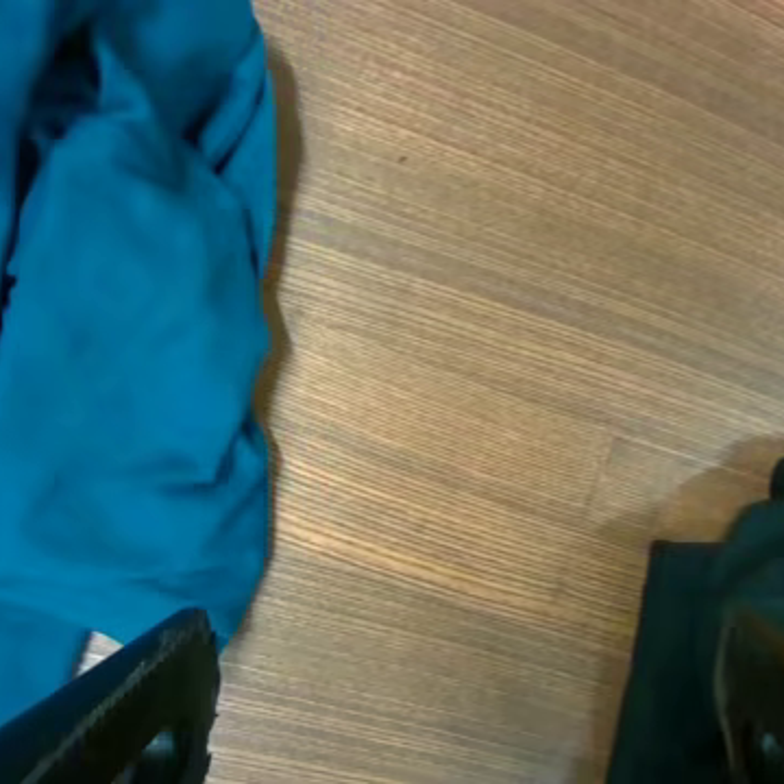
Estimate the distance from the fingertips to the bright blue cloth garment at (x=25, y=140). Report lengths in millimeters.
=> Estimated at 253 millimetres.
